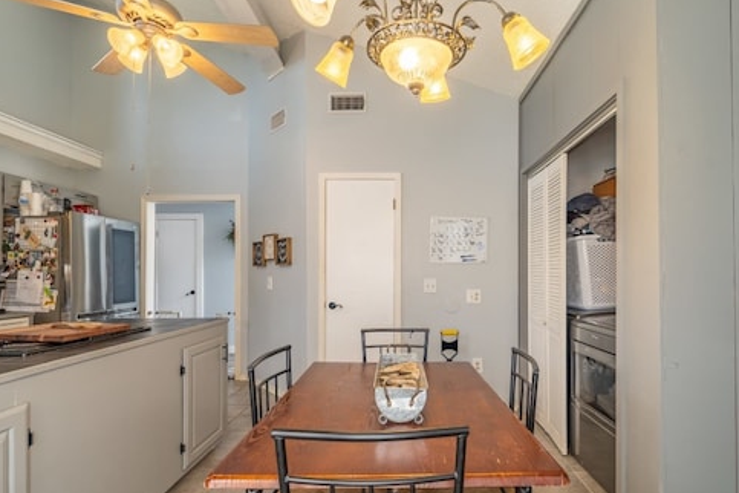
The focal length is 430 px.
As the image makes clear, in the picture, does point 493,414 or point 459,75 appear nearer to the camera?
point 493,414

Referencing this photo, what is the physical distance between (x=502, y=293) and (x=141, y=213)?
3922 millimetres

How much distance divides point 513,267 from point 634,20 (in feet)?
7.45

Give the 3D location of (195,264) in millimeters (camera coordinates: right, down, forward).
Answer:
(-2522, 274, 6490)

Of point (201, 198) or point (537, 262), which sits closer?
point (537, 262)

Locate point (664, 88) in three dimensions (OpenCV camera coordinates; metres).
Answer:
(1.15, -0.61, 1.63)

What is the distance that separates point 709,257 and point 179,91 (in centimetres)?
503

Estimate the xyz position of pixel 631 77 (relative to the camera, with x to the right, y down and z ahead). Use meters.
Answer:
(1.13, -0.73, 1.82)

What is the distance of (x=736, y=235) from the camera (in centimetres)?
157

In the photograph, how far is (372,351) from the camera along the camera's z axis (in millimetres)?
3786

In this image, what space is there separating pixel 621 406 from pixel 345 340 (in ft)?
7.94

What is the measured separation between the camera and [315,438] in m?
0.87

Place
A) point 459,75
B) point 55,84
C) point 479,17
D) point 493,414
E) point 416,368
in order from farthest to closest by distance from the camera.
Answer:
point 55,84 → point 459,75 → point 479,17 → point 416,368 → point 493,414

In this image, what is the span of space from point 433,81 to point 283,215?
9.26 feet

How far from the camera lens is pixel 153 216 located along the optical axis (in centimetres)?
507

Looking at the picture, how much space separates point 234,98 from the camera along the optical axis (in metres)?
4.84

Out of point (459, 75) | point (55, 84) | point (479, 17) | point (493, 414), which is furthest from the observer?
point (55, 84)

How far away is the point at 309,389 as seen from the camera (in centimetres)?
176

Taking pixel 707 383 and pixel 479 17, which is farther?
pixel 479 17

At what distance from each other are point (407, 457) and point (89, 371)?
4.46 feet

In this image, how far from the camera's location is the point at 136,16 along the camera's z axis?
227 centimetres

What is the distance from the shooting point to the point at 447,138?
3853 millimetres

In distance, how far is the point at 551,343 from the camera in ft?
9.45
